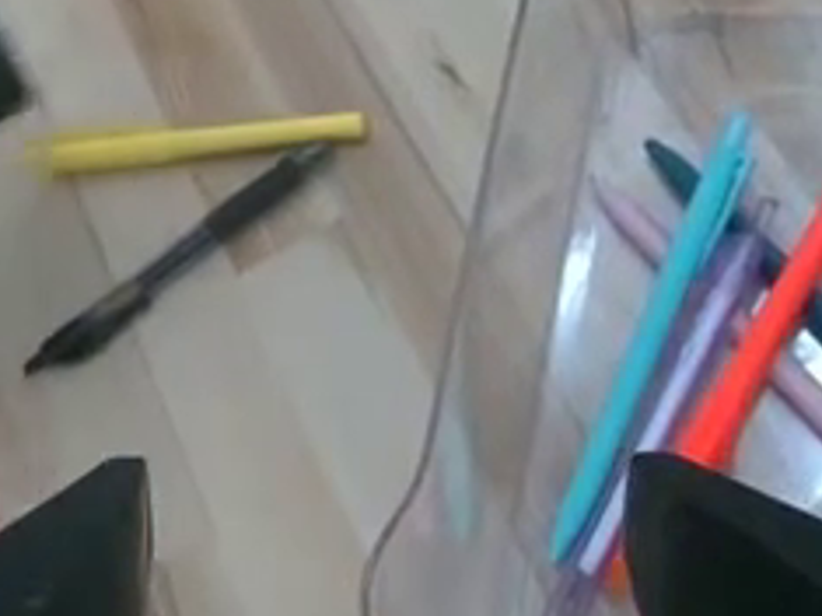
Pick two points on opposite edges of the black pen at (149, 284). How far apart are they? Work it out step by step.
True size ≈ 14.0 cm
Endpoints: (35, 373), (331, 143)
Apparent size = √((331 − 35)² + (373 − 143)²) = 375 px
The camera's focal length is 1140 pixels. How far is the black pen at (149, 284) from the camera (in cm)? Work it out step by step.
Depth = focal length × true size ÷ apparent size = 1140 × 14.0 ÷ 375 = 42.6 cm
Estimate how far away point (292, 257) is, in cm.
40.8
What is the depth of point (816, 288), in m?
0.334
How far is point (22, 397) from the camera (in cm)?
42.8
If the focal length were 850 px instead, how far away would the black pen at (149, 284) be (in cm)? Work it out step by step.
Depth = focal length × true size ÷ apparent size = 850 × 14.0 ÷ 375 = 31.7 cm
